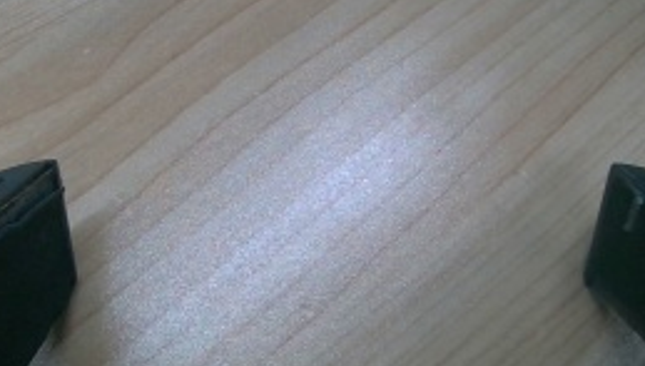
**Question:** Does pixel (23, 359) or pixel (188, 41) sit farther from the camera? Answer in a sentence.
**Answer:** Pixel (188, 41) is more distant.

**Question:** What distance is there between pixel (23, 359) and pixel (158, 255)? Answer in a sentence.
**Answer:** I get 0.03 m.

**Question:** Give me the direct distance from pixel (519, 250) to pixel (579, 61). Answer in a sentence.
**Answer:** I get 0.05 m.

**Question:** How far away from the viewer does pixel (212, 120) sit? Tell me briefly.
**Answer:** 0.11 m or so.

